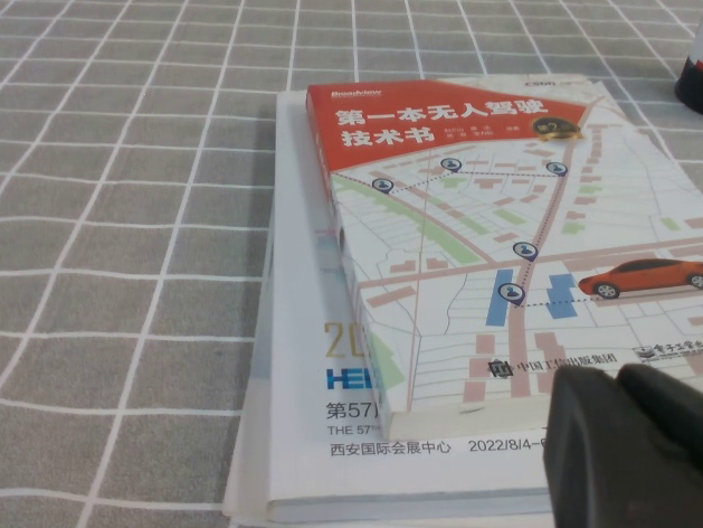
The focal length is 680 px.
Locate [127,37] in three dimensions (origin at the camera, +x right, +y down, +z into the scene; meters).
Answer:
(-0.179, -0.181, 0.547)

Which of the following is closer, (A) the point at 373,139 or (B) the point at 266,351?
(B) the point at 266,351

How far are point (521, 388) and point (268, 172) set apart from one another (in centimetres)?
22.2

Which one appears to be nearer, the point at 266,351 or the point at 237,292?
the point at 266,351

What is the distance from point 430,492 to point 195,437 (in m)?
0.093

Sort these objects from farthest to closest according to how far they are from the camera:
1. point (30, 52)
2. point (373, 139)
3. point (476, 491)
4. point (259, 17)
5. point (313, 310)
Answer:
point (259, 17)
point (30, 52)
point (373, 139)
point (313, 310)
point (476, 491)

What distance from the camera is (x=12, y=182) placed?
38.8 cm

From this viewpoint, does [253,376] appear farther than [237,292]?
No

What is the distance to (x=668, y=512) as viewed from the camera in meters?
0.067

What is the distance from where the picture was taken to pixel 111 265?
335 mm

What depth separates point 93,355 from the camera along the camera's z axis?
0.955 feet

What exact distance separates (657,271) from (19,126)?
1.252 feet

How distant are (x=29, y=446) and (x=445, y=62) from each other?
40.4 centimetres

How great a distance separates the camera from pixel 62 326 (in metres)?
0.304

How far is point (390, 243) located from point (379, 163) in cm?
6.4

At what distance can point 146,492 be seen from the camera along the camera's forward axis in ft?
0.797

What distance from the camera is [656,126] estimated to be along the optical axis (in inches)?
18.10

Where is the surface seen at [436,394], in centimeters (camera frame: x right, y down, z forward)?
(3.0, 4.5, 23.6)

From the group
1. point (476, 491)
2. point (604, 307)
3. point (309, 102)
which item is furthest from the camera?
point (309, 102)

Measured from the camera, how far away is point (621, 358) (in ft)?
0.811

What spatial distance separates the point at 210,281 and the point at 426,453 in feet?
0.471

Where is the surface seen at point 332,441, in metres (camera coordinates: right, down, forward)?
(-0.007, 0.063, 0.241)

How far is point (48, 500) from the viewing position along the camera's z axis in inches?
9.44
